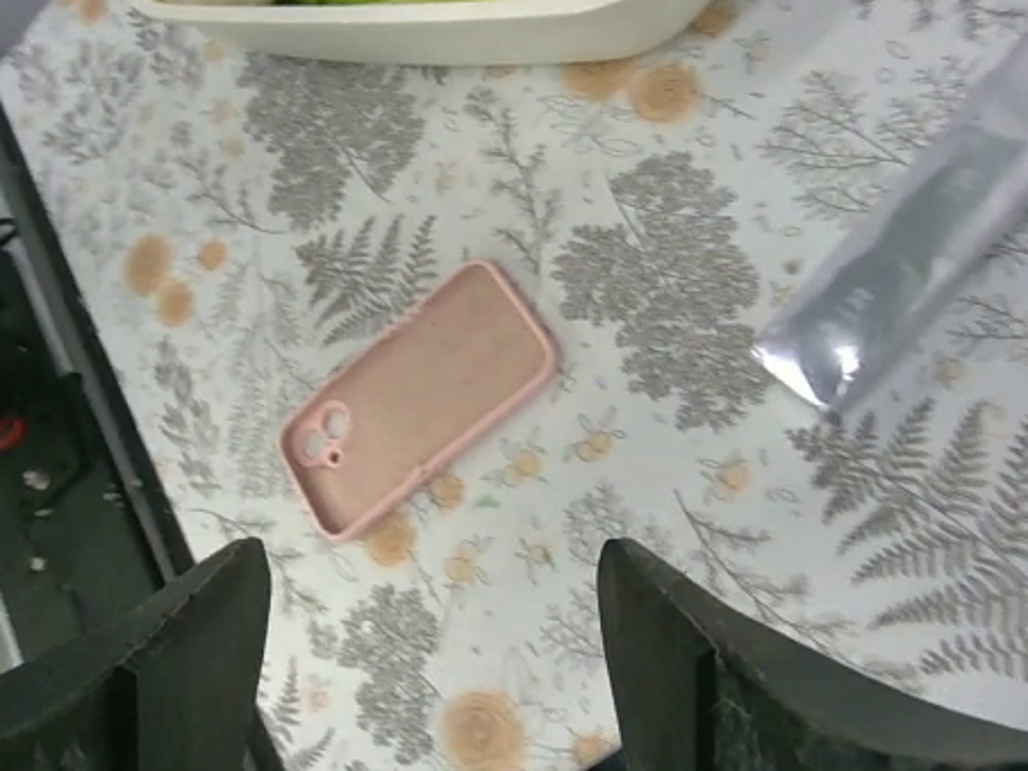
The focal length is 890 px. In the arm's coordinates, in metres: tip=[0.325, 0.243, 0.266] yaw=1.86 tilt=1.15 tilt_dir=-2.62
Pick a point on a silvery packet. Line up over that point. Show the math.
Silvery packet: at (1022, 130)
Where the gripper would land: (710, 613)
Error right in the image ~ 0.126 m
Error up in the image ~ 0.156 m
Image right, in the arm's axes = (cos(yaw), sin(yaw)) = (cos(1.86), sin(1.86)) = (-0.285, 0.958)
Image up, in the arm's axes = (-sin(yaw), cos(yaw)) = (-0.958, -0.285)
Move = error right * image right + error up * image up = 0.126 * (-0.285, 0.958) + 0.156 * (-0.958, -0.285) = (-0.185, 0.076) m
Goal = tip + move = (0.325, 0.243) + (-0.185, 0.076) = (0.140, 0.319) m
Length of the move = sqrt((-0.185)**2 + 0.076**2) = 0.200 m
Lined up before the move (within 0.02 m)? 0.200 >= 0.02, so no
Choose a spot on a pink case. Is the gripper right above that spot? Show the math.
Pink case: at (469, 353)
Where the gripper would land: (710, 613)
Error right in the image ~ -0.105 m
Error up in the image ~ 0.127 m
Image right, in the arm's axes = (cos(yaw), sin(yaw)) = (cos(1.86), sin(1.86)) = (-0.285, 0.958)
Image up, in the arm's axes = (-sin(yaw), cos(yaw)) = (-0.958, -0.285)
Move = error right * image right + error up * image up = -0.105 * (-0.285, 0.958) + 0.127 * (-0.958, -0.285) = (-0.092, -0.137) m
Goal = tip + move = (0.325, 0.243) + (-0.092, -0.137) = (0.233, 0.106) m
Length of the move = sqrt((-0.092)**2 + (-0.137)**2) = 0.165 m
Lined up (within 0.02 m)? 0.165 >= 0.02, so no
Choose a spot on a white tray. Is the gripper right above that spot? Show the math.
White tray: at (622, 19)
Where the gripper would land: (710, 613)
Error right in the image ~ -0.005 m
Error up in the image ~ 0.238 m
Image right, in the arm's axes = (cos(yaw), sin(yaw)) = (cos(1.86), sin(1.86)) = (-0.285, 0.958)
Image up, in the arm's axes = (-sin(yaw), cos(yaw)) = (-0.958, -0.285)
Move = error right * image right + error up * image up = -0.005 * (-0.285, 0.958) + 0.238 * (-0.958, -0.285) = (-0.227, -0.073) m
Goal = tip + move = (0.325, 0.243) + (-0.227, -0.073) = (0.098, 0.170) m
Length of the move = sqrt((-0.227)**2 + (-0.073)**2) = 0.238 m
Lined up (within 0.02 m)? 0.238 >= 0.02, so no
